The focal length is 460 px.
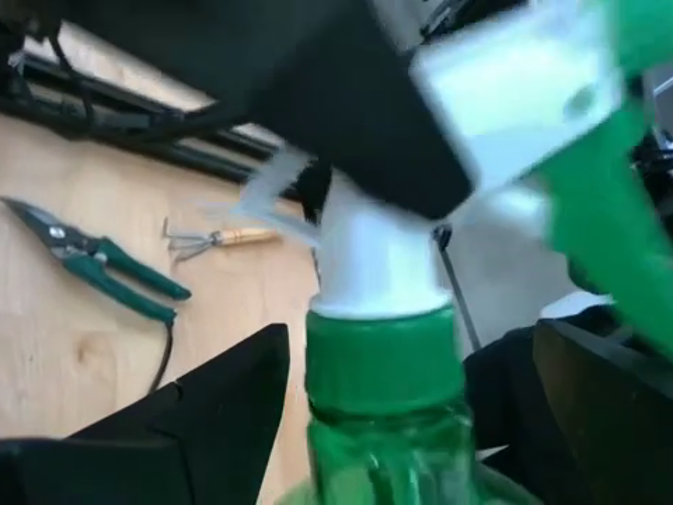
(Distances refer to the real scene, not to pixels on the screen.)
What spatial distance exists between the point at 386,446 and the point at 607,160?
0.204 ft

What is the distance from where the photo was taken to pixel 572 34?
0.071 metres

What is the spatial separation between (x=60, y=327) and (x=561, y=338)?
0.381 m

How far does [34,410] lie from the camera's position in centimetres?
32.8

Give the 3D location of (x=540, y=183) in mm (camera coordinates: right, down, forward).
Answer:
(37, -13, 81)

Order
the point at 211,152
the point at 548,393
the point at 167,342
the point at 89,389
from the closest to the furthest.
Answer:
the point at 548,393 → the point at 89,389 → the point at 167,342 → the point at 211,152

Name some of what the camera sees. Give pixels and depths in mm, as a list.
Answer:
- green cap [377, 349]: 76 mm

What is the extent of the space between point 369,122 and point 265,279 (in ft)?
1.503

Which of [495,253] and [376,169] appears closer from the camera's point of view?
[376,169]

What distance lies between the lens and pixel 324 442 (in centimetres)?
8.1

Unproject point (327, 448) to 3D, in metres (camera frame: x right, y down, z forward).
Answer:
(-0.002, 0.035, 0.081)

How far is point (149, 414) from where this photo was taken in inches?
2.57

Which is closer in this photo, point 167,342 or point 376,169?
point 376,169

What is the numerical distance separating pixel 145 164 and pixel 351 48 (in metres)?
0.479

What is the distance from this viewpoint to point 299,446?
436 mm

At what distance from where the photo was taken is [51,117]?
442 mm

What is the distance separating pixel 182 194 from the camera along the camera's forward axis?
508mm

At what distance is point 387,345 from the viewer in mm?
75
